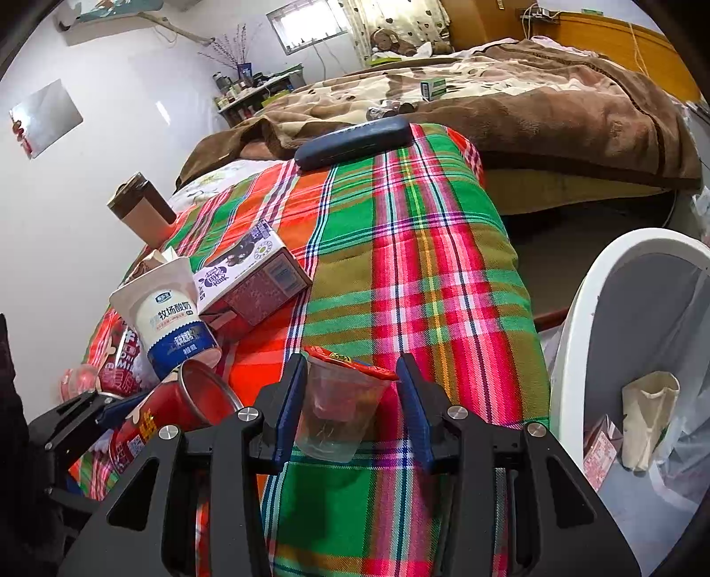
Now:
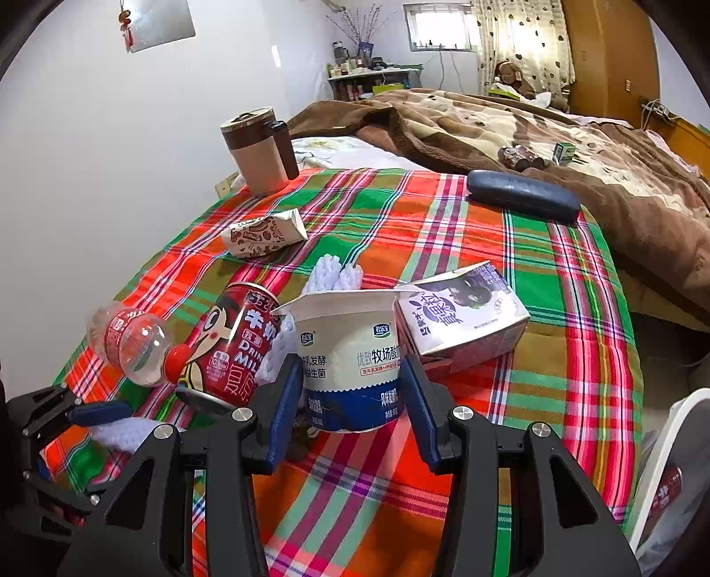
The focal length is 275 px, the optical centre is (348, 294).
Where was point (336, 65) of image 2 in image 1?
[222, 96]
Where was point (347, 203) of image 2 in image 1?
[208, 224]
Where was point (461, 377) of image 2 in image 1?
[263, 325]
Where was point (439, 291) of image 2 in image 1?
[220, 262]
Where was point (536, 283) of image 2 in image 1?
[349, 215]
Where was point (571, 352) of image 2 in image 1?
[378, 261]
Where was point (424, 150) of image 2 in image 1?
[287, 146]
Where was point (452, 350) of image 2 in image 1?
[223, 303]
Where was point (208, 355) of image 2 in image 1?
[103, 368]
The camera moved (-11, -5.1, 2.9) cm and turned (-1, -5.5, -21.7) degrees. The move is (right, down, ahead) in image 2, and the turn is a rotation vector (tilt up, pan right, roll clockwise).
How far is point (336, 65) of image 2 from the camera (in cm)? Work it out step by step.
Match in image 1: (222, 96)
Lens distortion: too large to triangulate
Depth ≈ 180.3 cm
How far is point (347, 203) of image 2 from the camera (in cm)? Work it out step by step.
Match in image 1: (208, 224)
Lens distortion: too large to triangulate
Depth ≈ 32.5 cm
